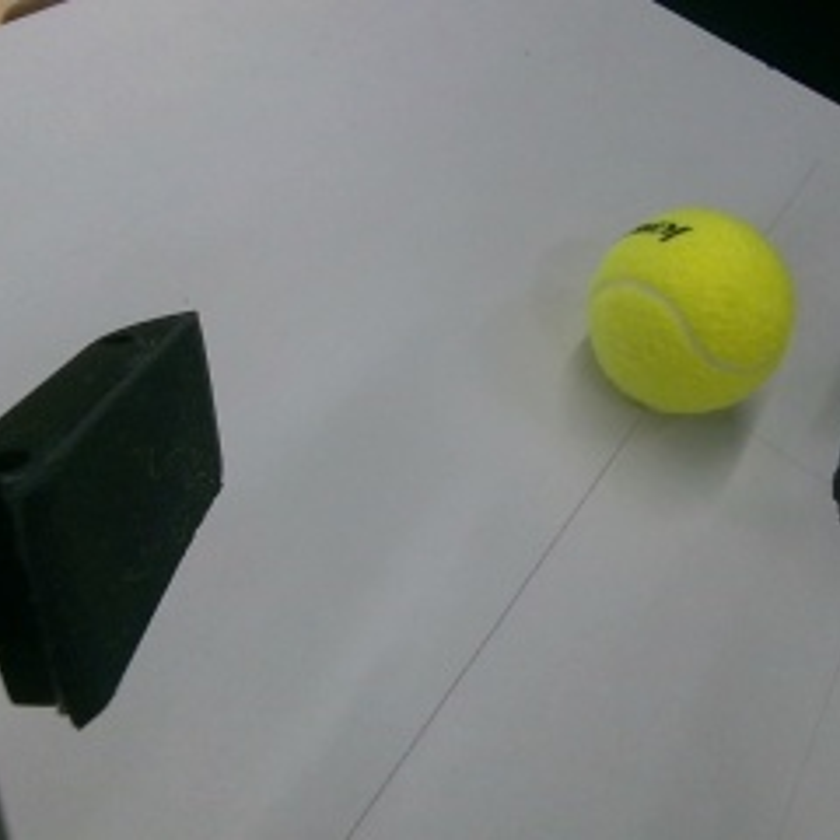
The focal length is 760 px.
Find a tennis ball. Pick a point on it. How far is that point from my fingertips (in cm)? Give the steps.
Where the fingertips would meet: pixel (515, 387), depth ≈ 10.8 cm
Tennis ball: pixel (691, 288), depth ≈ 22.3 cm
Ahead = object depth - fingertip depth = 22.3 - 10.8 = 11.5 cm
Right of the fingertips ≈ 5.7 cm
Down from the fingertips ≈ -3.4 cm
Total distance = sqrt(ahead^2 + right^2 + down^2) = sqrt(11.5^2 + 5.7^2 + (-3.4)^2) = 13.3 cm
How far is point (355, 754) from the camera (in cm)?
18.8
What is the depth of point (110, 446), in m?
0.075
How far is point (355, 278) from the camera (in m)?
0.275
